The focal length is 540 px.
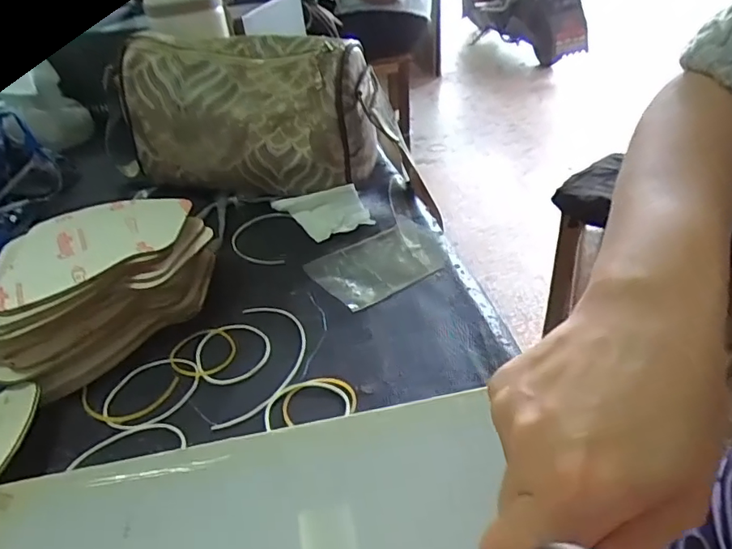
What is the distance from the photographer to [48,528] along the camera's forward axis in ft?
0.86

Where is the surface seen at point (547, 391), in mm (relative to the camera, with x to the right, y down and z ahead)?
(66, 42, 197)

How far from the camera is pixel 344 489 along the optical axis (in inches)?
10.25

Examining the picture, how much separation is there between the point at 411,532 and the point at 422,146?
254.8 cm

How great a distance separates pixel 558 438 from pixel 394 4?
2223 millimetres

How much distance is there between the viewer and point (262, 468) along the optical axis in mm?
273

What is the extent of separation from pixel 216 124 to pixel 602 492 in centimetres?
43.1

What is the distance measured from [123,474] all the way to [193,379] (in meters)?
0.09

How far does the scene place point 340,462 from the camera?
0.27 metres

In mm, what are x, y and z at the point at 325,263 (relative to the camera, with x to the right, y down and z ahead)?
(-34, -9, 452)

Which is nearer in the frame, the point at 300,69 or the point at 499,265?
the point at 300,69

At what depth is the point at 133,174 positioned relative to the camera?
1.857 feet

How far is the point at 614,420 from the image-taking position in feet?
0.58

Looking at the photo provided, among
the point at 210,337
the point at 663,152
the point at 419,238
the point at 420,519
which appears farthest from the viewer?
the point at 419,238

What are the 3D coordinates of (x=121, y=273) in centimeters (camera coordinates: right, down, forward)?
(-16.3, -0.1, 36.1)

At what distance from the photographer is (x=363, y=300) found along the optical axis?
1.350 ft

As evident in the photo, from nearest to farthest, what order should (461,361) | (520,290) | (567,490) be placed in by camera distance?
(567,490)
(461,361)
(520,290)

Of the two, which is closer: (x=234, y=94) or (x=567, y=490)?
(x=567, y=490)

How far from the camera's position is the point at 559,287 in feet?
3.79

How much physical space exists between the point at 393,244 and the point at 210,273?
6.18 inches

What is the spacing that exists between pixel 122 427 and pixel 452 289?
0.24 m

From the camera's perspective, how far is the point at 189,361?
1.210ft

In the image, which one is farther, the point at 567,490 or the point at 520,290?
the point at 520,290
